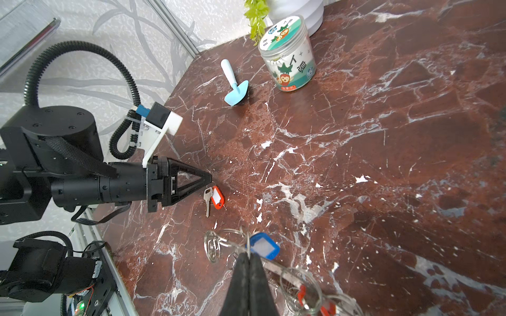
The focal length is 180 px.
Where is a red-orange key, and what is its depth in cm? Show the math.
Pixel: (218, 200)
Edges: (212, 189), (221, 207)
Apparent span = √((221 - 212)² + (207 - 189)²) = 20 px
Physical span ≈ 3.9 cm
Depth = focal length × physical span / apparent span = 180 × 3.9 / 20 = 35.1 cm
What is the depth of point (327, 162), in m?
0.250
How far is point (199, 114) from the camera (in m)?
0.513
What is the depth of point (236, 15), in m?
0.595
